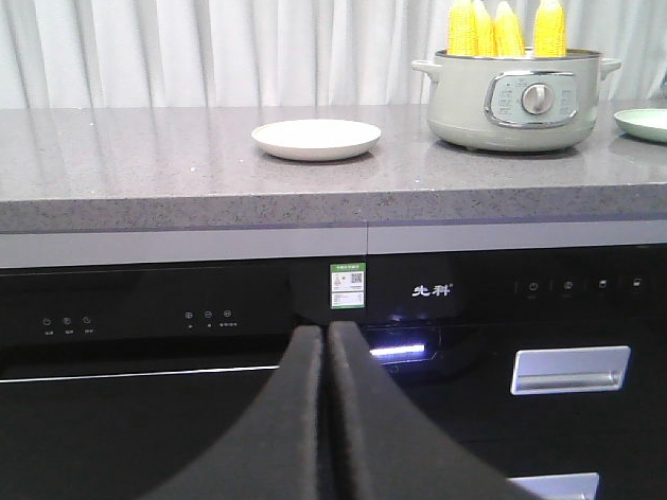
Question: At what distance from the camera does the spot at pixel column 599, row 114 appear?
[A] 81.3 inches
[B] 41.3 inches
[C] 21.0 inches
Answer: B

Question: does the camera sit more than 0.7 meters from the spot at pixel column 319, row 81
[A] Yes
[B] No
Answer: A

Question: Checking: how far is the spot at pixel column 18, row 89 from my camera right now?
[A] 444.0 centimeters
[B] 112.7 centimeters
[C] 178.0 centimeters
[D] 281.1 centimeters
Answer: B

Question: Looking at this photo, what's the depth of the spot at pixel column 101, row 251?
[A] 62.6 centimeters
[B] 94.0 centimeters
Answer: A

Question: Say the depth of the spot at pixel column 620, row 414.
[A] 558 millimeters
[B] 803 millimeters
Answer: B

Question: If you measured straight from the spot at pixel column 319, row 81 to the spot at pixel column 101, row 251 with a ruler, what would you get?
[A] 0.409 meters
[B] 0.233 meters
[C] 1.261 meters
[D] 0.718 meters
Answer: D

